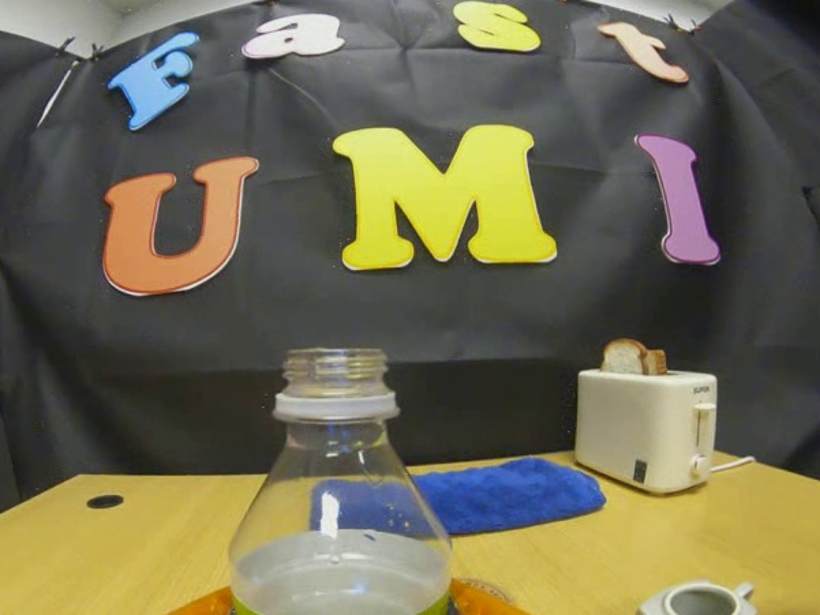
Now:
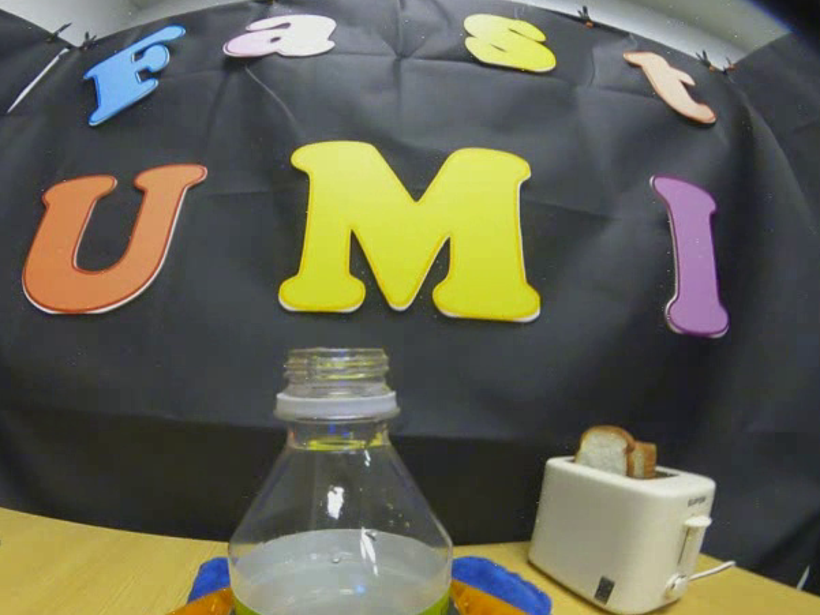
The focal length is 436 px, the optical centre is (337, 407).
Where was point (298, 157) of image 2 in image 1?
[338, 144]
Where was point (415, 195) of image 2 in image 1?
[442, 168]
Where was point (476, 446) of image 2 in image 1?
[521, 368]
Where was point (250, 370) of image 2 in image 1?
[329, 320]
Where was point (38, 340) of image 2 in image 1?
[130, 319]
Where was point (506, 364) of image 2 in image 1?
[535, 300]
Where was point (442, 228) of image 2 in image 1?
[468, 193]
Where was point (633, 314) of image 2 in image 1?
[635, 249]
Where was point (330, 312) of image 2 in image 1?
[387, 269]
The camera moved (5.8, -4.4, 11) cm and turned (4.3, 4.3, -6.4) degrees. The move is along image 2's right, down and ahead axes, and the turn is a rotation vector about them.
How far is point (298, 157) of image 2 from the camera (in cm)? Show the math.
In image 1: (338, 144)
Lens distortion: too large to triangulate
Estimated depth ≈ 49.7 cm
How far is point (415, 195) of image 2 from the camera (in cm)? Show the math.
In image 1: (442, 168)
Lens distortion: too large to triangulate
Estimated depth ≈ 49.3 cm
